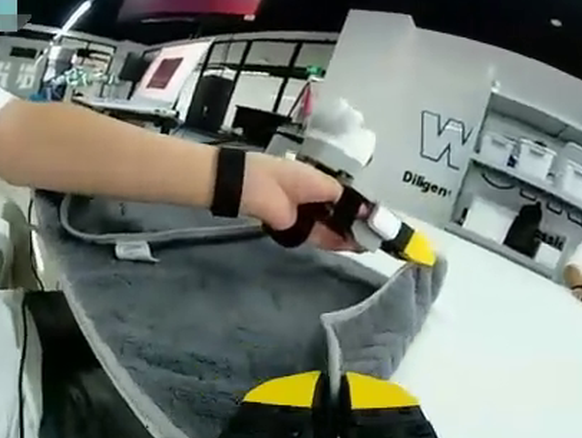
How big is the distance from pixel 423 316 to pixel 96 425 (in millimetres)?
355

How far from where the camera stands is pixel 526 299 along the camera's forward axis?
47.3 centimetres

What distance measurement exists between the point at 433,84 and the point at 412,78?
0.733 ft

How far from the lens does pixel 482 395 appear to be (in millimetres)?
171

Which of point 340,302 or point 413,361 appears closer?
point 413,361

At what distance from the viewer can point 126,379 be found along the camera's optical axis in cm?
11.8

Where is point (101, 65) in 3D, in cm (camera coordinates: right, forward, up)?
(-403.2, 479.2, 321.0)

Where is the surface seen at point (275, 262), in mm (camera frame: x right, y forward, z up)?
(-16, 319, -46)

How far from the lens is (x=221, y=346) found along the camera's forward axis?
0.17m

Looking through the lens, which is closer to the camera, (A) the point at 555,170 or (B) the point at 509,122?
(A) the point at 555,170

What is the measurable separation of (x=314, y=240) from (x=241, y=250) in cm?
8.0

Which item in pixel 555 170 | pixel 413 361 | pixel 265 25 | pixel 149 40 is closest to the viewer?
pixel 413 361

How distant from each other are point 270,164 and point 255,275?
10.1 cm

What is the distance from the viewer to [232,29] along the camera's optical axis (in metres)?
4.50

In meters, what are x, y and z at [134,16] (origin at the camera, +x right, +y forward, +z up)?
(-0.554, 0.758, 0.690)

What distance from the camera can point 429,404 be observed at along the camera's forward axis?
0.16 metres

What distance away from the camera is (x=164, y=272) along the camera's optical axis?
0.749 feet

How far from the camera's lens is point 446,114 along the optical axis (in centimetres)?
247.2

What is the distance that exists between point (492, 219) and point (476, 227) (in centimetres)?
15.1

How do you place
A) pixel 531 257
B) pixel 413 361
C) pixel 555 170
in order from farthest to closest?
pixel 531 257 → pixel 555 170 → pixel 413 361

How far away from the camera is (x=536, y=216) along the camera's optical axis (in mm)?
1807

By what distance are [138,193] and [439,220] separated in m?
2.80
